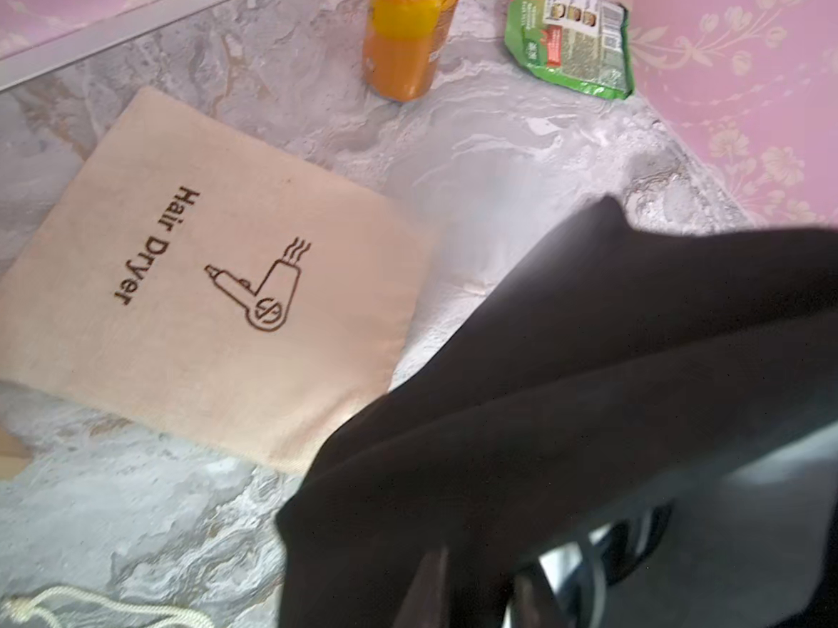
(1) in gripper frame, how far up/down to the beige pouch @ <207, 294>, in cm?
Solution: 6.0 down
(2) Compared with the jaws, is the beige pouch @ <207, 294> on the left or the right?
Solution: left
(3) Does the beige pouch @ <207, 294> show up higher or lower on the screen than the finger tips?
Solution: higher
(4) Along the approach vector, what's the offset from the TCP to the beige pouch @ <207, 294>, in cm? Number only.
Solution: 23.8
